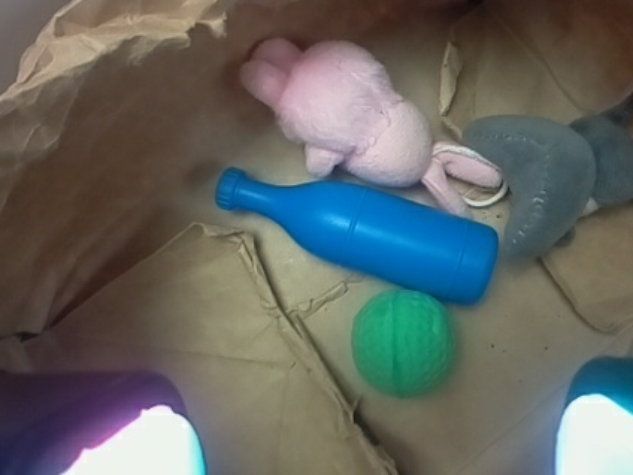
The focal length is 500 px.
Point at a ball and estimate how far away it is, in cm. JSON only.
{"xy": [405, 341], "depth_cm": 16.9}
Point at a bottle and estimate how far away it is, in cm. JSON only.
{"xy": [365, 233], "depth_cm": 18.3}
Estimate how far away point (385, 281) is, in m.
0.206
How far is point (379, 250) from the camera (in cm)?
18.3
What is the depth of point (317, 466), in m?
0.193
